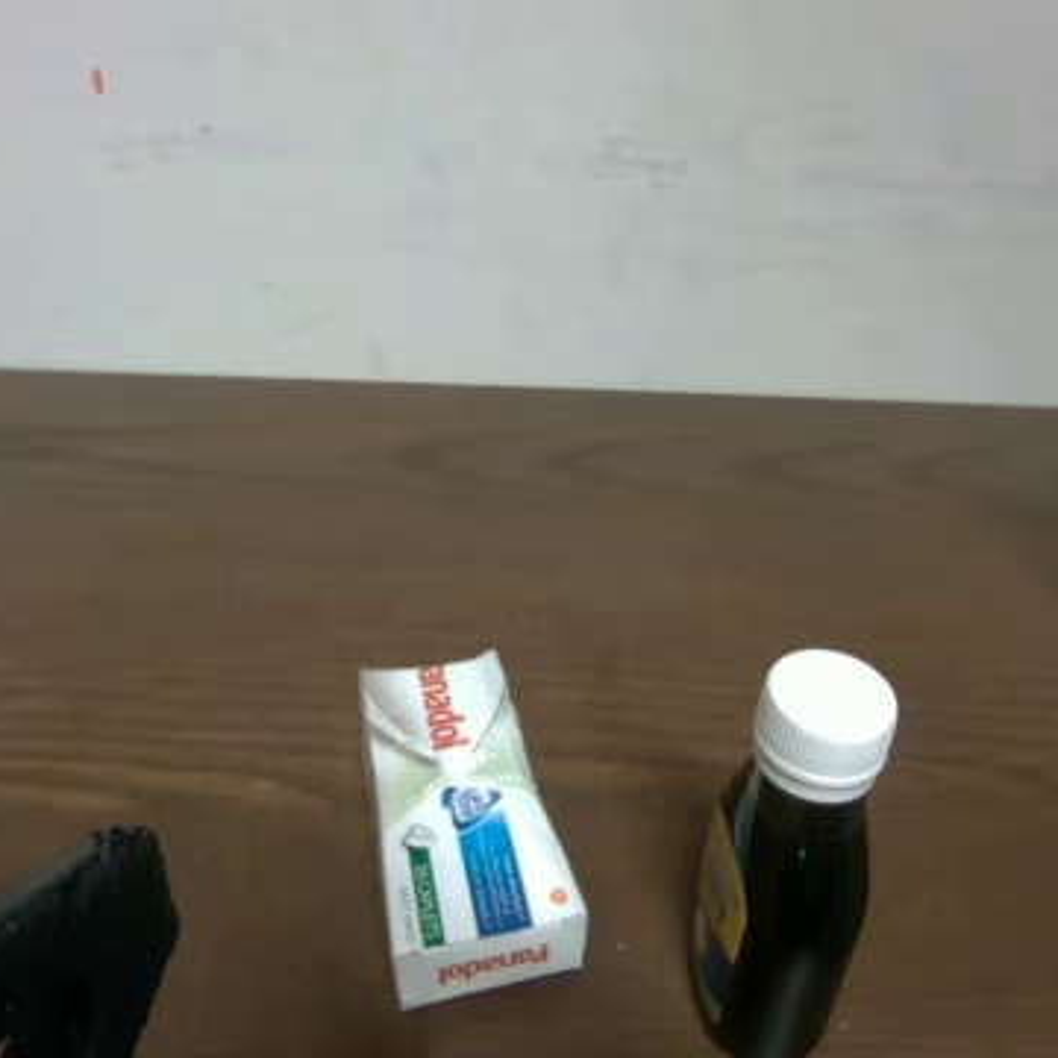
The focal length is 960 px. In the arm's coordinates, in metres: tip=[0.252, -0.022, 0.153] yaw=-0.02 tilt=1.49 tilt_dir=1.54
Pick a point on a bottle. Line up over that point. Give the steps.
Bottle: at (780, 906)
Going straight down, the gripper lands: below the image
Offset right in the image ~ 0.053 m
Offset up in the image ~ 0.080 m
Image right, in the arm's axes = (cos(yaw), sin(yaw)) = (cos(-0.02), sin(-0.02)) = (1.000, -0.020)
Image up, in the arm's axes = (-sin(yaw), cos(yaw)) = (0.020, 1.000)
Move = offset right * image right + offset up * image up = 0.053 * (1.000, -0.020) + 0.080 * (0.020, 1.000) = (0.055, 0.079) m
Goal = tip + move = (0.252, -0.022) + (0.055, 0.079) = (0.307, 0.057) m
Length of the move = sqrt(0.055**2 + 0.079**2) = 0.096 m
Lined up before the move (within 0.02 m)? 0.096 >= 0.02, so no
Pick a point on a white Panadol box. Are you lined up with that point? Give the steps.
White Panadol box: at (486, 912)
Going straight down, the gripper lands: below the image
Offset right in the image ~ -0.016 m
Offset up in the image ~ 0.097 m
Image right, in the arm's axes = (cos(yaw), sin(yaw)) = (cos(-0.02), sin(-0.02)) = (1.000, -0.020)
Image up, in the arm's axes = (-sin(yaw), cos(yaw)) = (0.020, 1.000)
Move = offset right * image right + offset up * image up = -0.016 * (1.000, -0.020) + 0.097 * (0.020, 1.000) = (-0.014, 0.097) m
Goal = tip + move = (0.252, -0.022) + (-0.014, 0.097) = (0.238, 0.075) m
Length of the move = sqrt((-0.014)**2 + 0.097**2) = 0.098 m
Lined up (within 0.02 m)? 0.098 >= 0.02, so no
